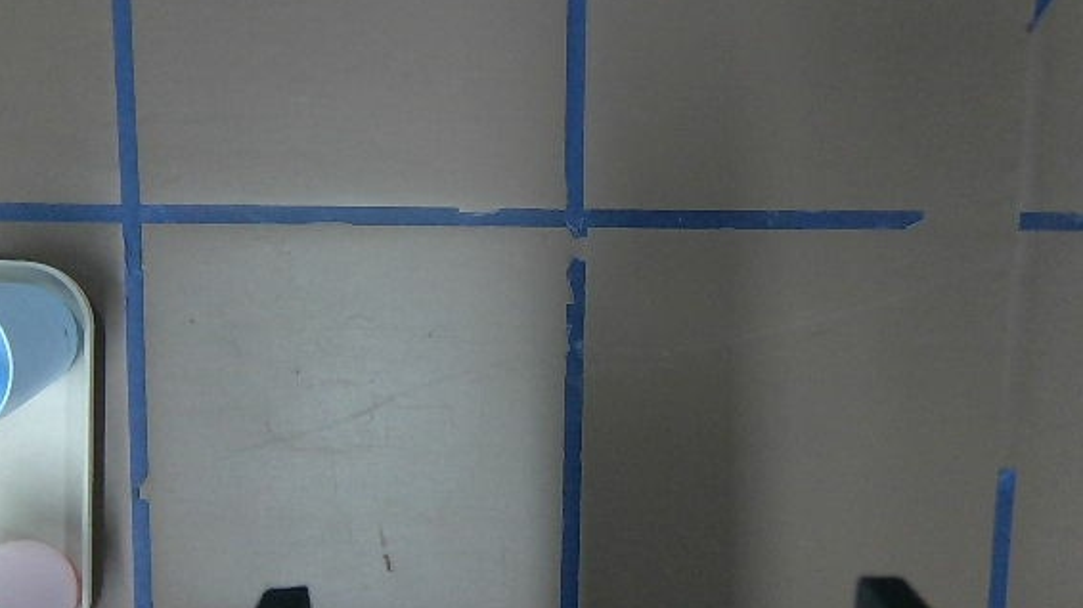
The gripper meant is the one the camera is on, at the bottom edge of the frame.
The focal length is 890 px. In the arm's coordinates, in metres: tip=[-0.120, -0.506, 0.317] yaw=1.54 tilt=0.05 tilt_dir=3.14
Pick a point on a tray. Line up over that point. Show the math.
Tray: pixel (14, 480)
Going straight down, the gripper lands at: (539, 347)
Error right in the picture ≈ -0.295 m
Error up in the picture ≈ -0.071 m
Picture right, in the arm's axes = (cos(yaw), sin(yaw)) = (cos(1.54), sin(1.54)) = (0.031, 1.000)
Picture up, in the arm's axes = (-sin(yaw), cos(yaw)) = (-1.000, 0.031)
Move = error right * picture right + error up * picture up = -0.295 * (0.031, 1.000) + (-0.071) * (-1.000, 0.031) = (0.062, -0.297) m
Target = tip + move = (-0.120, -0.506) + (0.062, -0.297) = (-0.058, -0.803) m
Length of the move = sqrt(0.062^2 + (-0.297)^2) = 0.303 m
Lined up to begin with (within 0.02 m)? 0.303 >= 0.02, so no
